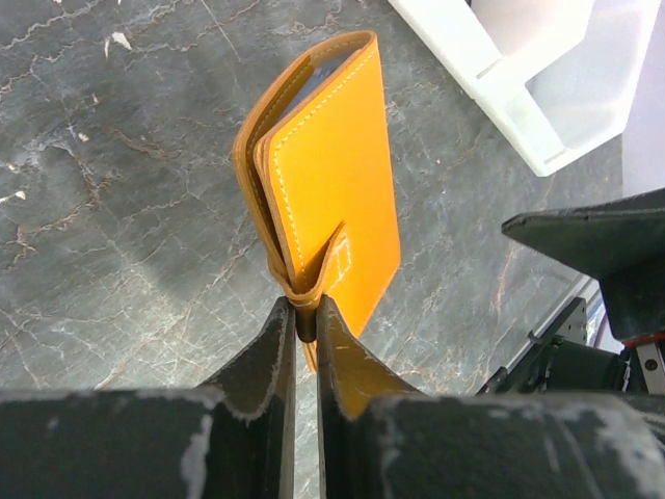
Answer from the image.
range to the spot at 357,227 (inches): 6.1
range to the spot at 398,109 (inches): 11.5
range to the spot at 139,101 (inches): 7.2
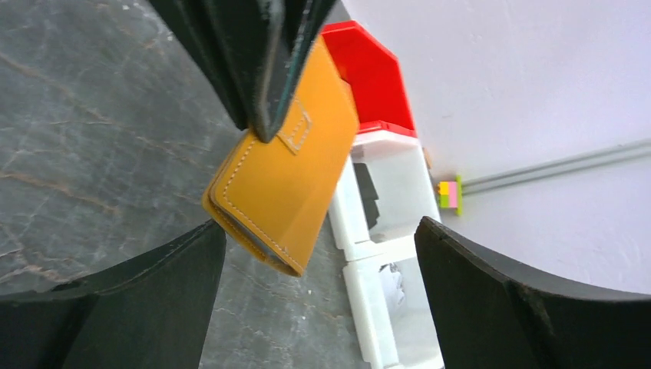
range to the spot at 185,339 (inches): 4.1
range to the spot at 160,264 (inches): 3.6
range to the spot at 246,348 (inches): 9.0
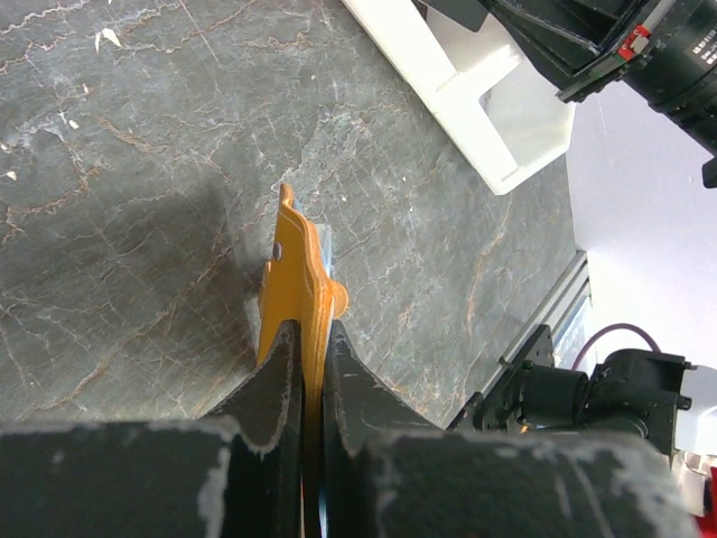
range to the spot at 382,290 (inches): 13.6
range to the spot at 612,341 (inches): 30.9
range to the spot at 119,396 (inches): 7.8
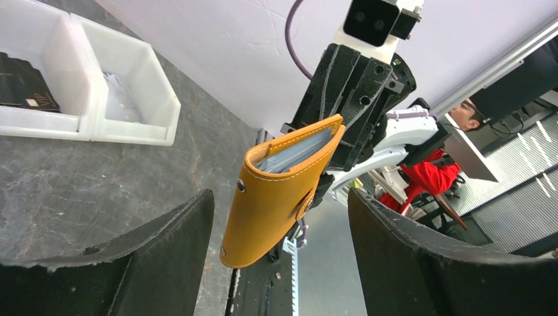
range to the spot at 206,45 (inches): 26.9
range to the spot at 426,251 (inches): 2.8
range to the spot at 285,211 (inches): 6.4
